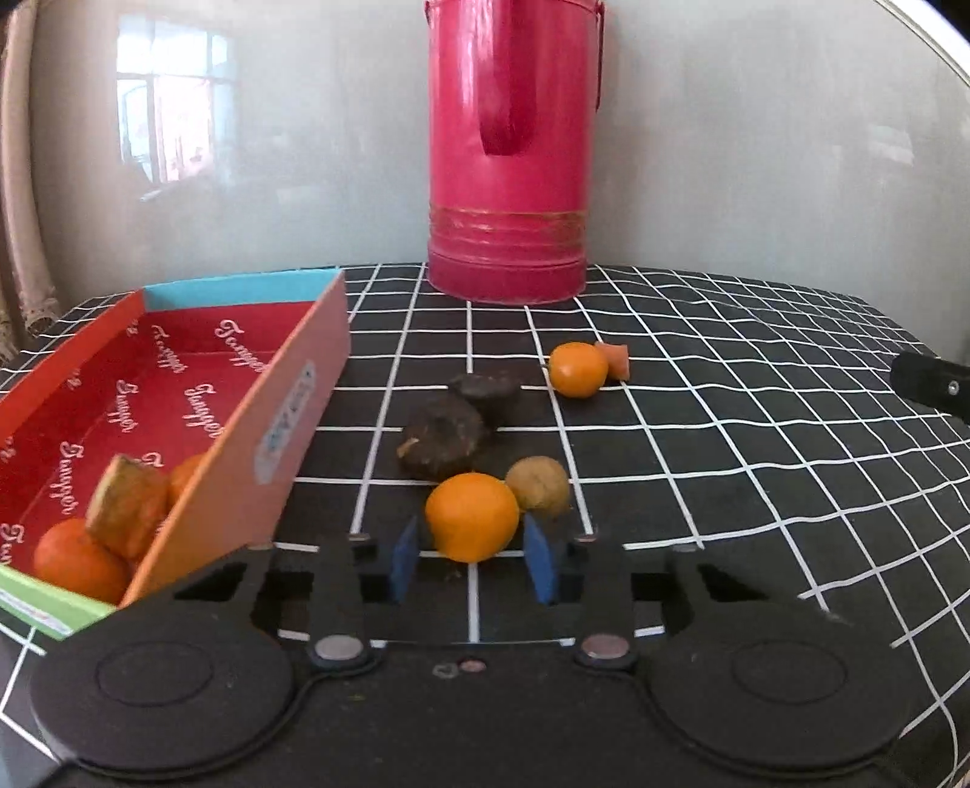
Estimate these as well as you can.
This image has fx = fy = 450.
### Against the small potato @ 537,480, is the colourful box @ 227,368 nearer to or farther from the camera? Reply closer or farther.
farther

### Is the smaller orange @ 577,368 too wide for fingers limited to a 0.7in opening? (Y/N)
Y

### From the camera's view, to reach the colourful box @ 227,368, which way must the small potato travel horizontally?
left

### Quick one: is the smaller orange @ 577,368 farther from the lens than the small potato, or closer?
farther

### In the photo, is the colourful box @ 227,368 right or left of the smaller orange @ 577,368?
left

